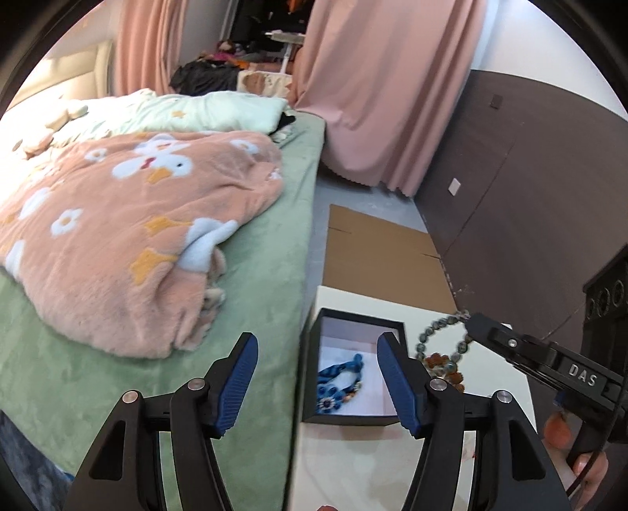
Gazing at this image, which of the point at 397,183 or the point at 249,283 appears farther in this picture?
the point at 397,183

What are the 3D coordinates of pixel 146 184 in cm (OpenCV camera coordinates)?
(-26.4, -13.9, 29.0)

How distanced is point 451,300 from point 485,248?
0.996 feet

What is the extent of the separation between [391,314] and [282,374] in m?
0.18

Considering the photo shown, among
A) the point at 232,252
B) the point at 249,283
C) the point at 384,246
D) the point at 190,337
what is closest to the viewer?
the point at 190,337

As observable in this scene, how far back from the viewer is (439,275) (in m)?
1.14

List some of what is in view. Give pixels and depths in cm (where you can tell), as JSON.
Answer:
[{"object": "green bedsheet", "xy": [251, 299], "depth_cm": 30.6}, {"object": "blue bead bracelet", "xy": [340, 379]}, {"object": "white table", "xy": [353, 464], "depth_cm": 19.2}, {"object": "black jewelry box", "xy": [314, 377], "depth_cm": 20.0}]

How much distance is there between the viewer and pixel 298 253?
392 mm

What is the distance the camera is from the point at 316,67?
0.96 meters

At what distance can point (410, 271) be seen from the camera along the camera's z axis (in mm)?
1110

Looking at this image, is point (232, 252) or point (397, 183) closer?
point (232, 252)

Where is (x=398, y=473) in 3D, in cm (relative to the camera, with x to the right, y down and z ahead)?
(9.3, 22.3, 18.8)

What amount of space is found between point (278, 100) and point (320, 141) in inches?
9.30

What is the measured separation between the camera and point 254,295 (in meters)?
0.31

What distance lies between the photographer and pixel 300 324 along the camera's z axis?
0.31 meters

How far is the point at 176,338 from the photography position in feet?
0.72

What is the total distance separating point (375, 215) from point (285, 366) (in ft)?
4.15

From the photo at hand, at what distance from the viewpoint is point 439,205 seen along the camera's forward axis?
1308 millimetres
